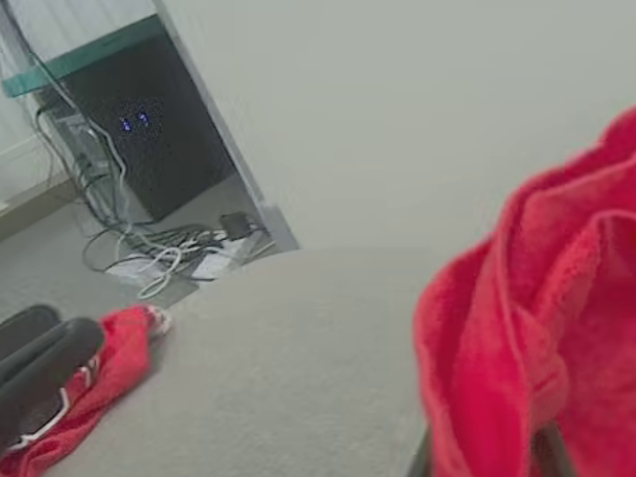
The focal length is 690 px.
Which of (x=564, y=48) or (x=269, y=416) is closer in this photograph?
(x=269, y=416)

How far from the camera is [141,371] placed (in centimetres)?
46.9

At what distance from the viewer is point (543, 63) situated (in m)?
0.69

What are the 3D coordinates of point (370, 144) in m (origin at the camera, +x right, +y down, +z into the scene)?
(0.070, -0.124, 0.951)

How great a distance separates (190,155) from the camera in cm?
241.1

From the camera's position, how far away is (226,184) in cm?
244.0

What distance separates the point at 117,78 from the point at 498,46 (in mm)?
1697

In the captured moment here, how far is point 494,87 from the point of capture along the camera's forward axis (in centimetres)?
75.3

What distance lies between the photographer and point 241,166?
119.7 cm

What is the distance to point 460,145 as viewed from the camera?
831 millimetres

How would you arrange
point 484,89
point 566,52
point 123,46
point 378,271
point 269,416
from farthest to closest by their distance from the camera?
1. point 123,46
2. point 484,89
3. point 566,52
4. point 378,271
5. point 269,416

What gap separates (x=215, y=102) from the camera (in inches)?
44.72

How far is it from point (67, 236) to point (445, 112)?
6.906 feet

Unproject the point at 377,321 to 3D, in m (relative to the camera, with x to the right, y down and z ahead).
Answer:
(0.034, 0.049, 0.411)

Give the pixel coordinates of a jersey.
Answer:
(29,441)

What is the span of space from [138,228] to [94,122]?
0.32 meters

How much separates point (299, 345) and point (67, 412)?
0.461ft

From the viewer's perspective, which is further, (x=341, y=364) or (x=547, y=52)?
(x=547, y=52)
